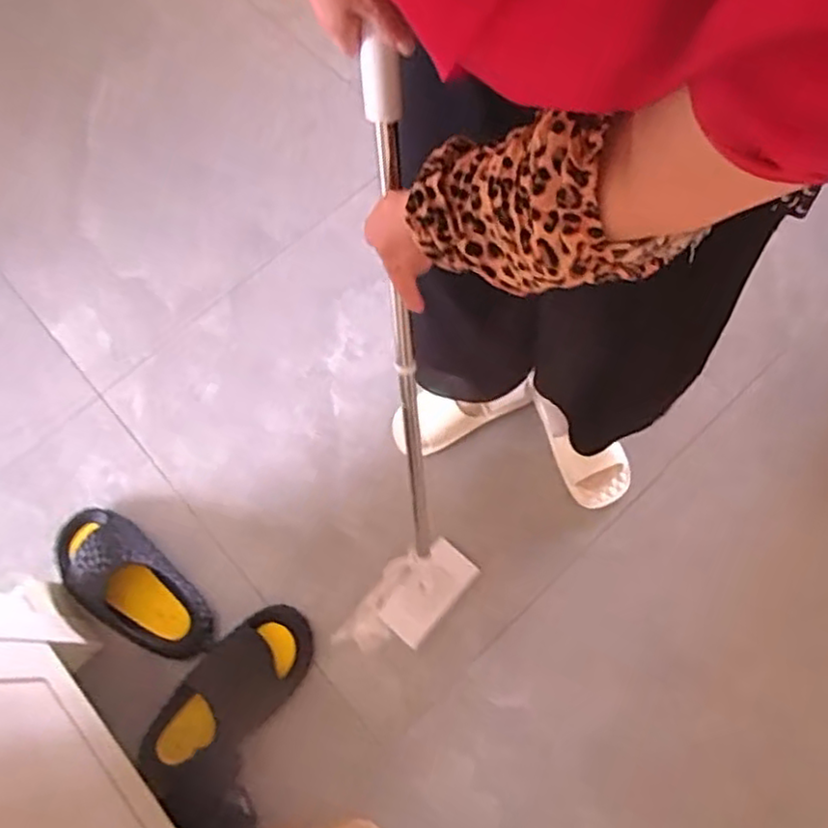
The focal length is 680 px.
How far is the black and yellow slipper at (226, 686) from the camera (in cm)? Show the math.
Edge pixels: (144, 778), (306, 616)
Physical size parallel to the image plane ≈ 34.0 cm
Size in pixels = √((306 - 144)² + (778 - 616)²) = 229 px
Depth = focal length · physical size / size in pixels = 680 · 34.0 / 229 = 101.0 cm
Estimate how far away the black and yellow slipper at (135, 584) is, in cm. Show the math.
Edge pixels: (66, 521), (199, 655)
Physical size parallel to the image plane ≈ 30.1 cm
Size in pixels = √((199 - 66)² + (655 - 521)²) = 189 px
Depth = focal length · physical size / size in pixels = 680 · 30.1 / 189 = 108.3 cm
